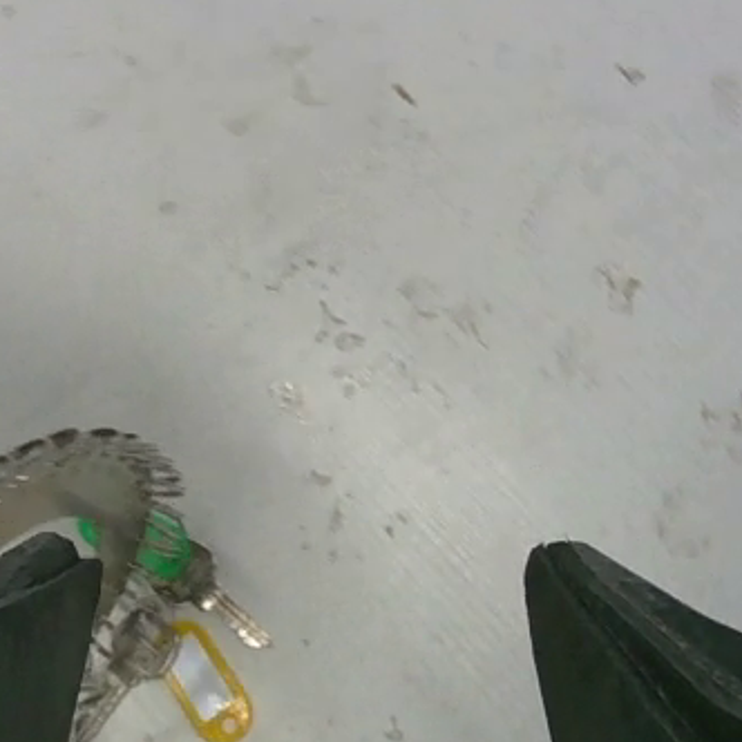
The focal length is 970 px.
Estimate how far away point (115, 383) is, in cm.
39.2
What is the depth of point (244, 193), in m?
0.407
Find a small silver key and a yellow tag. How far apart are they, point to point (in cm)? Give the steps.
Small silver key: pixel (191, 588), depth ≈ 36.3 cm
Yellow tag: pixel (204, 685), depth ≈ 35.3 cm
Gap in the image plane ≈ 3.4 cm
Depth gap = 36.3 - 35.3 = 1.0 cm
Total distance = √(gap in the image plane² + depth gap²) = √(3.4² + 1.0²) = 3.5 cm
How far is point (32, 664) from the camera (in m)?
0.116
